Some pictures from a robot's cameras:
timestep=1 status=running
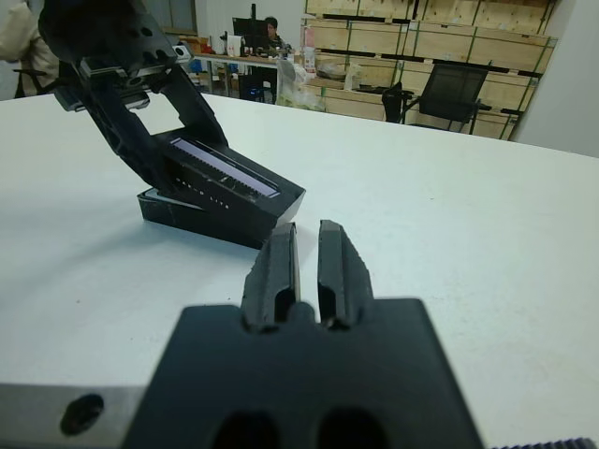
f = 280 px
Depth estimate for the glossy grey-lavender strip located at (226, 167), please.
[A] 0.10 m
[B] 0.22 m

B

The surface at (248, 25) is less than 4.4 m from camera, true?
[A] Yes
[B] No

A

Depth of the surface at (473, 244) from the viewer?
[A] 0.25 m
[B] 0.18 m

A

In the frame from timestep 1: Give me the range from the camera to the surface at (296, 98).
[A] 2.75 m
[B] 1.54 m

A

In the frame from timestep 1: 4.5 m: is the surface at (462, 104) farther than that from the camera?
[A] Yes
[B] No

B

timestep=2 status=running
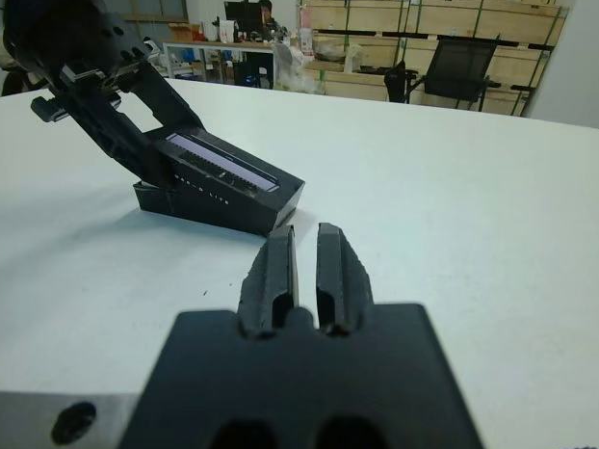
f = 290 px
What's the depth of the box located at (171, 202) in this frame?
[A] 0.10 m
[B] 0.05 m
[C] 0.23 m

C

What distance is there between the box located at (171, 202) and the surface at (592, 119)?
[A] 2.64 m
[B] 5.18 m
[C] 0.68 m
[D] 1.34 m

A

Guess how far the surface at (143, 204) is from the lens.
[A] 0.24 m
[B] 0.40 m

A

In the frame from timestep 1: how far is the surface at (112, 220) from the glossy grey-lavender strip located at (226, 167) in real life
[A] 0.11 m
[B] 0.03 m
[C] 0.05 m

A

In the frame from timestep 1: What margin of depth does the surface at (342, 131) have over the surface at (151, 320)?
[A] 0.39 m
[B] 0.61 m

A

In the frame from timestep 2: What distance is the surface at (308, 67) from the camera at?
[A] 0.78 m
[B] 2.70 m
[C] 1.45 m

B

